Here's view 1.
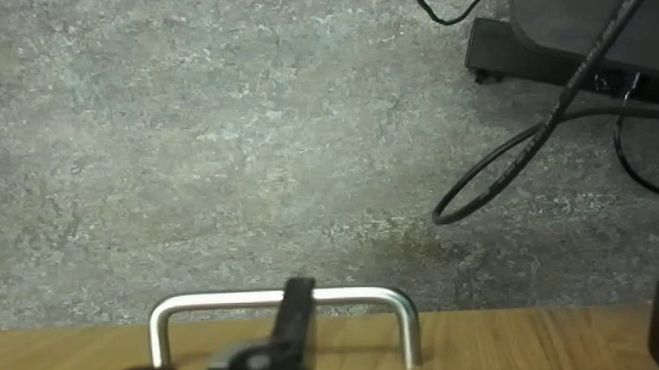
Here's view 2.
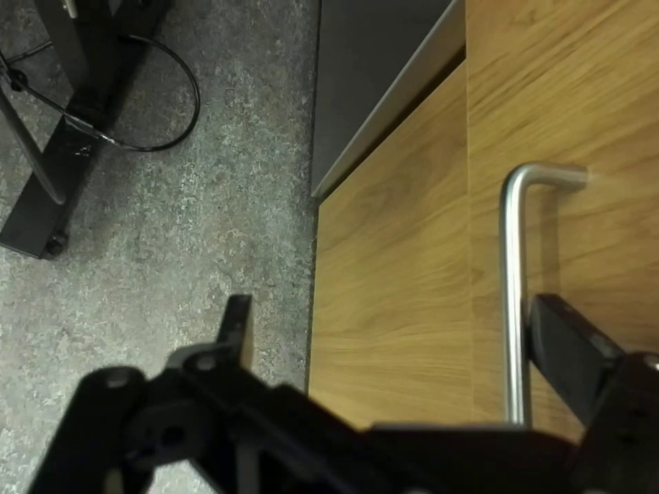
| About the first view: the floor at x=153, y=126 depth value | 105 cm |
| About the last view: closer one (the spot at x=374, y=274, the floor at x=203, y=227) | the spot at x=374, y=274 |
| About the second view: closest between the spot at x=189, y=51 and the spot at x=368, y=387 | the spot at x=368, y=387 |
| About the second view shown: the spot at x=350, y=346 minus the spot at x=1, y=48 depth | -18 cm |
